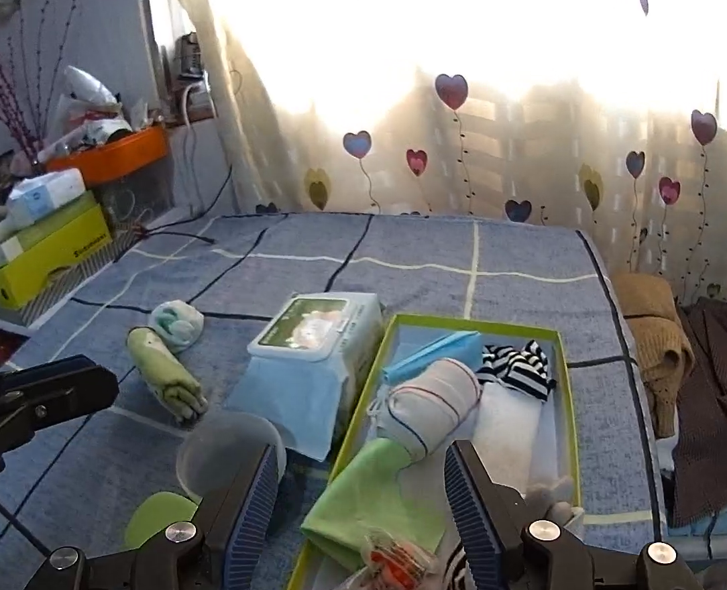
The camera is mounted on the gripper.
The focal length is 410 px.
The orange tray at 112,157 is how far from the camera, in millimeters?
approx. 691 mm
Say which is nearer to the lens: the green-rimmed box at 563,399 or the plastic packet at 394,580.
the plastic packet
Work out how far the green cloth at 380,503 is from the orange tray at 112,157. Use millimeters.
approx. 803 mm
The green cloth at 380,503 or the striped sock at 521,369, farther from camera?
the striped sock
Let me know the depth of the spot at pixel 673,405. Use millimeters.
approx. 421 mm
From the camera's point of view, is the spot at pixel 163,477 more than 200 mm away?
yes
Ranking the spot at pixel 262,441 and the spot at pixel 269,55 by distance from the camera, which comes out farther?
the spot at pixel 269,55
